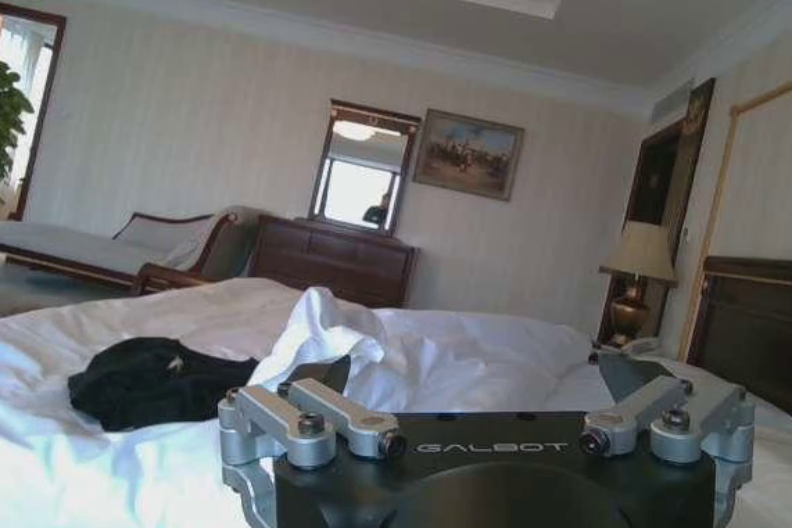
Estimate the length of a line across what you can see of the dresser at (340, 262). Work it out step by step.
True size ≈ 109.0 cm
Edges: (256, 243), (408, 278)
Apparent size = √((408 − 256)² + (278 − 243)²) = 156 px
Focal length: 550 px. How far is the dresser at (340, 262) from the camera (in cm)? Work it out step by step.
Distance from the camera = focal length × true size / apparent size = 550 × 109.0 / 156 = 384.3 cm
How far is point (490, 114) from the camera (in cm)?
423.6
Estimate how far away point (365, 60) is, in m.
4.245
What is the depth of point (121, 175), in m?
4.262
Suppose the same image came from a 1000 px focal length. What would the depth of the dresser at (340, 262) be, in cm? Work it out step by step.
Distance from the camera = focal length × true size / apparent size = 1000 × 109.0 / 156 = 698.7 cm
